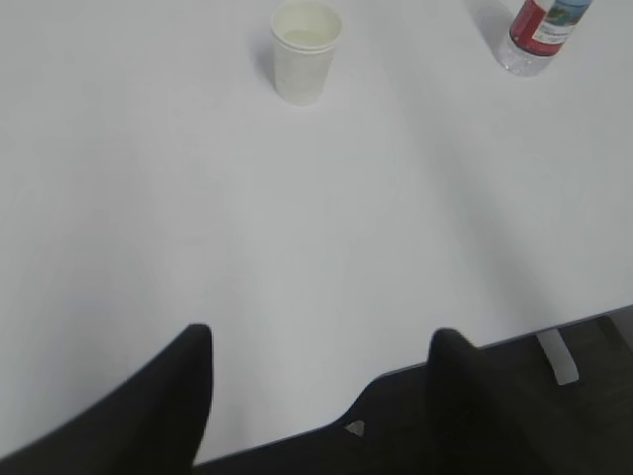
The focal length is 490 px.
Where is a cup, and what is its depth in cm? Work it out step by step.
Position in the image: (307, 27)
Edges: (274, 53), (333, 53)
Apparent size = 333 - 274 = 59 px
Physical size ≈ 5.7 cm
Depth = focal length × physical size / apparent size = 490 × 5.7 / 59 = 47.3 cm
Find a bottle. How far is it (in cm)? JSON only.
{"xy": [544, 25], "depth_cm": 52.6}
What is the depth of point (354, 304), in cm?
40.7
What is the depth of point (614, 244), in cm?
46.8
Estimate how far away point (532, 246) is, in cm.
45.7
